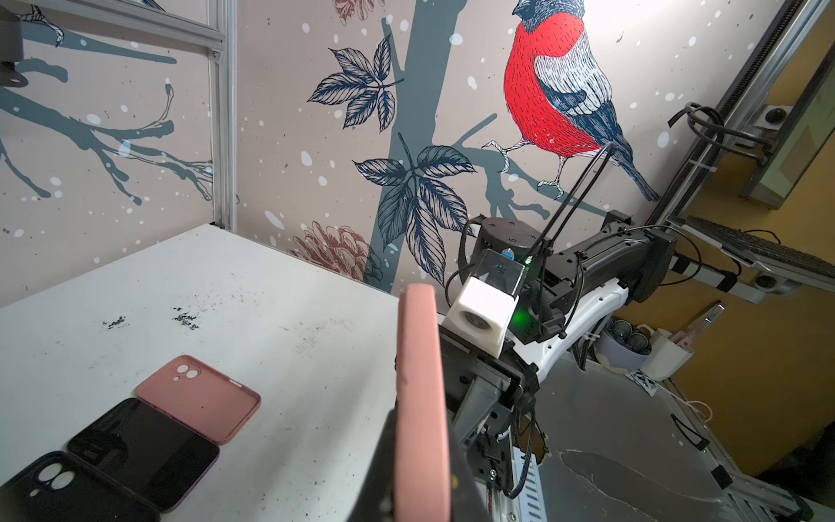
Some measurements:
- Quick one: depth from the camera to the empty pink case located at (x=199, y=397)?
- 0.420 meters
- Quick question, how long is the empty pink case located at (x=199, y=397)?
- 0.154 meters
